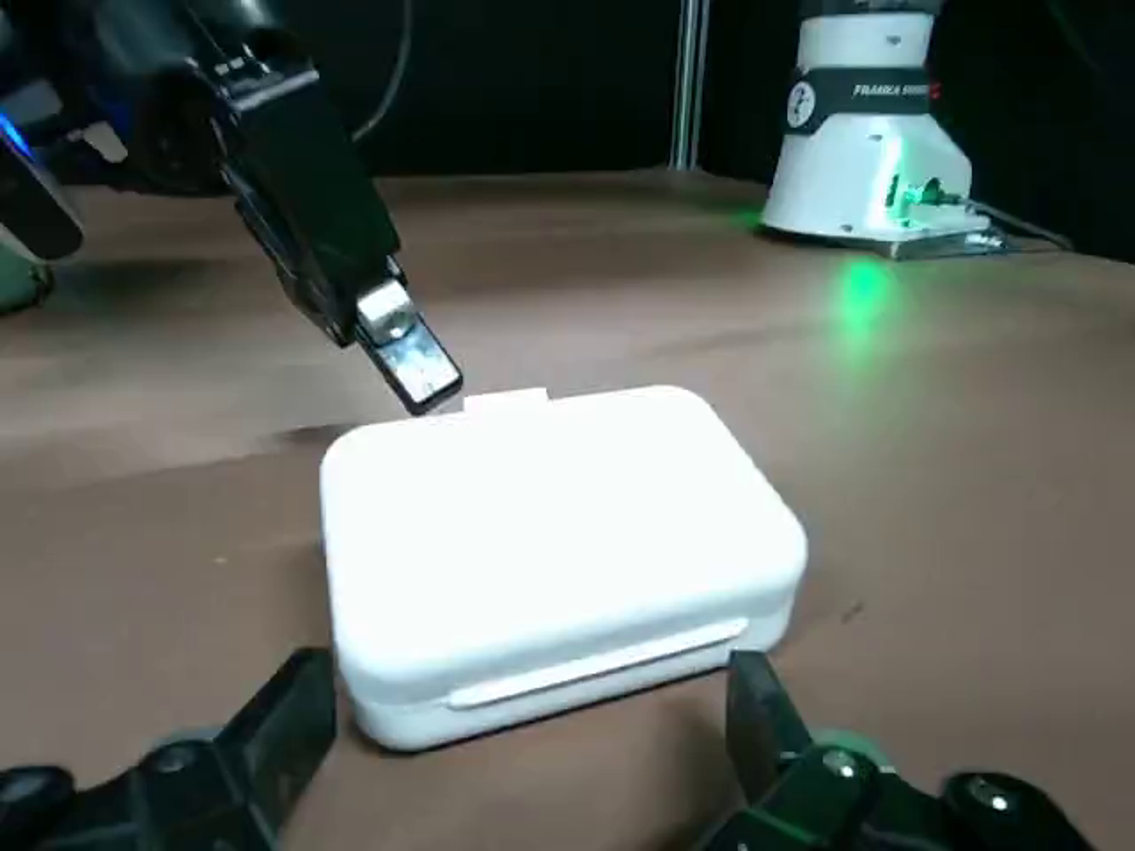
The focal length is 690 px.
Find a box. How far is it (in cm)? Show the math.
Location: (559, 541)
Opposite edges: (330, 605), (769, 486)
Apparent size = √((769 − 330)² + (605 − 486)²) = 455 px
Real size ≈ 10.4 cm
Depth = focal length × real size ÷ apparent size = 690 × 10.4 ÷ 455 = 15.8 cm
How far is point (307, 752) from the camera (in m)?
0.128
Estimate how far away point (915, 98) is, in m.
0.582
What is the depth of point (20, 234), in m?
0.264
